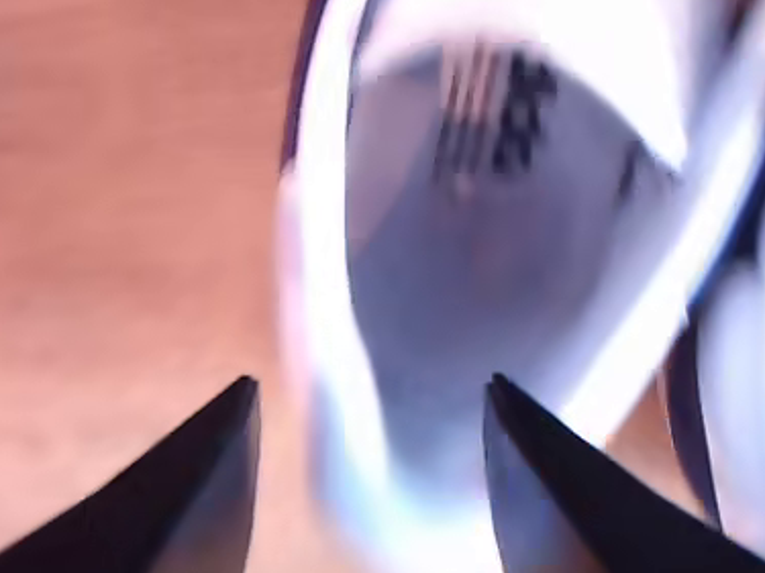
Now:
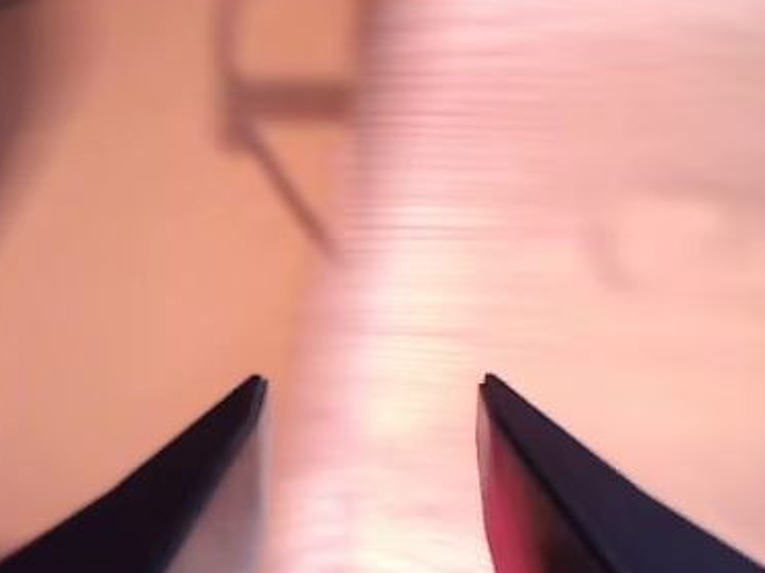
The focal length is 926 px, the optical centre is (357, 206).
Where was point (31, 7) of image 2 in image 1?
out of view
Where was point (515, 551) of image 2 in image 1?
on the gripper
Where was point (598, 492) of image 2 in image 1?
on the gripper
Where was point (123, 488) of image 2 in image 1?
on the gripper
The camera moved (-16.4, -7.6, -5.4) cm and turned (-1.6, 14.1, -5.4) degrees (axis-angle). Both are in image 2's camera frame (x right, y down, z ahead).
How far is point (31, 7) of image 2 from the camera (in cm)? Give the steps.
Match in image 1: out of view, so can't triangulate
Depth: about 25.4 cm
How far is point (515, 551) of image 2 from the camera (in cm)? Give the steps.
Match in image 1: it moves with the camera, so can't triangulate
Depth: about 10.9 cm
